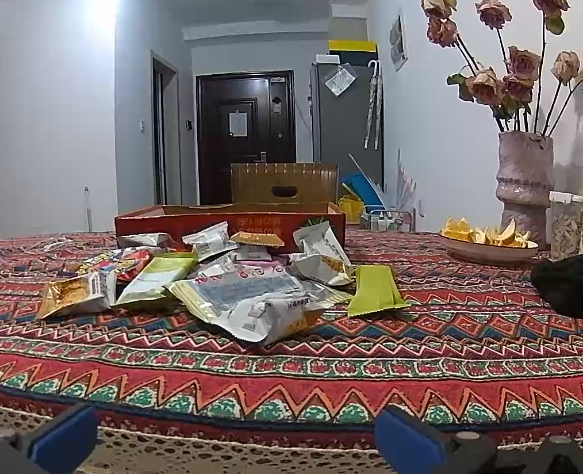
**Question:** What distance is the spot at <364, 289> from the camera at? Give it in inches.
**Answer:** roughly 15.7 in

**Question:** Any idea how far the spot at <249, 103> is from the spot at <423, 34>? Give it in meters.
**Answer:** roughly 3.331 m

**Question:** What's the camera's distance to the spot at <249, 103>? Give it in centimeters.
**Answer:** roughly 496.7 cm

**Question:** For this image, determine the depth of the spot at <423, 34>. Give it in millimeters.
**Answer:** roughly 1889 mm

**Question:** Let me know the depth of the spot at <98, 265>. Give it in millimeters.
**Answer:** roughly 458 mm

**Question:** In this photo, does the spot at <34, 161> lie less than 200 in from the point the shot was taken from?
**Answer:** yep

